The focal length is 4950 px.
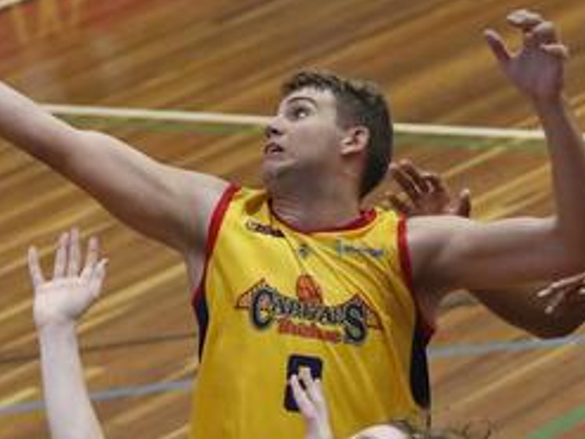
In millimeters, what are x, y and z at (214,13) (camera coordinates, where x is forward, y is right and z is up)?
(23029, -363, 957)

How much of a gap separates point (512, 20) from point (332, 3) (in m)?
14.0

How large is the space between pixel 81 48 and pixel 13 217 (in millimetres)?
3660

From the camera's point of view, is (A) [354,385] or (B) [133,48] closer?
(A) [354,385]

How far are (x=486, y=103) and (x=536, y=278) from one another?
1054cm

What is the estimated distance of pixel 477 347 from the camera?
16.0 m

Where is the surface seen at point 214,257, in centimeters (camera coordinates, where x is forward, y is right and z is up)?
(992, -16, -8)

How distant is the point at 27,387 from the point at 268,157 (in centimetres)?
631

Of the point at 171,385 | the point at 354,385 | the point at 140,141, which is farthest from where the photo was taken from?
the point at 140,141

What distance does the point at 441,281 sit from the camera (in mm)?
9840

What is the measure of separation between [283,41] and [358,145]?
1211cm

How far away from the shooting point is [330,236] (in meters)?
9.85

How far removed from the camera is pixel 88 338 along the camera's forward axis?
16.7 m

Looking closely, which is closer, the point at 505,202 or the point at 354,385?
the point at 354,385

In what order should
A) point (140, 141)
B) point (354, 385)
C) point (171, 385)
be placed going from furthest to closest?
point (140, 141) → point (171, 385) → point (354, 385)

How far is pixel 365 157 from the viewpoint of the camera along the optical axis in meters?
9.95

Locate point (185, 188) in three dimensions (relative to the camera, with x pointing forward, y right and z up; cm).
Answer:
(999, -21, 6)

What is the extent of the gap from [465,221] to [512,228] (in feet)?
0.82

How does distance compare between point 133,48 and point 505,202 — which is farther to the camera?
point 133,48

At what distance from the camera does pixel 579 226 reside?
9338 mm

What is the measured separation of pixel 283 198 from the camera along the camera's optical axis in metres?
9.92

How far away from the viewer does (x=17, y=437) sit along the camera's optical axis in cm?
1545

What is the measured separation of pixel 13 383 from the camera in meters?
16.2
